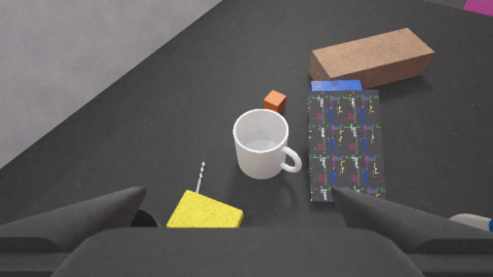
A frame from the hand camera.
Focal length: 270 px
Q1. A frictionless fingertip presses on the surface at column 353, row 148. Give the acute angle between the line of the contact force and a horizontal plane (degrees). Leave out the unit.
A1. 66

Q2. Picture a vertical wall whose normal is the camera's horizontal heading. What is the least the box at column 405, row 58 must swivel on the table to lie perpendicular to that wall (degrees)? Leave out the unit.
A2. 80

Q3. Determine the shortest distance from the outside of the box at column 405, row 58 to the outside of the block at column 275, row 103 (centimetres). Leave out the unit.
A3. 9

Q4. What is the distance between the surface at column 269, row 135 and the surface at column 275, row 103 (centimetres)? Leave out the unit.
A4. 7

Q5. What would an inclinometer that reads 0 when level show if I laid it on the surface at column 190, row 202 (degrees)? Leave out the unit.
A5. 0

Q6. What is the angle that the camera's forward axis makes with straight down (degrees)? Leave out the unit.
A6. 36

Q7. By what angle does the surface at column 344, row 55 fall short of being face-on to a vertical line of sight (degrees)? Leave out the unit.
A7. 0

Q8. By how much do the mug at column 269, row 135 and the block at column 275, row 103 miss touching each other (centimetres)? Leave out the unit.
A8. 6

